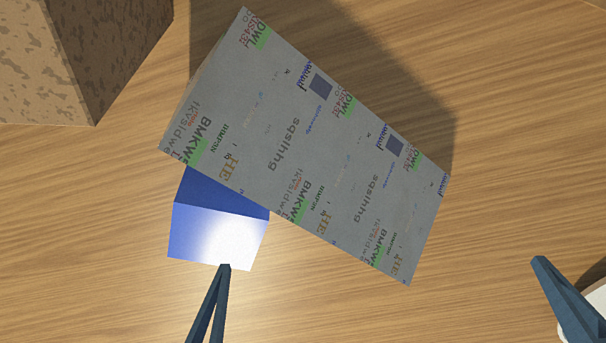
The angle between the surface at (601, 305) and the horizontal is 0 degrees.
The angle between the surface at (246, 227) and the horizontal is 0 degrees.
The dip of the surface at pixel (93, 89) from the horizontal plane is 90 degrees.
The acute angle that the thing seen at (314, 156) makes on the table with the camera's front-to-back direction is 49 degrees.
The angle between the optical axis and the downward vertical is 42 degrees.
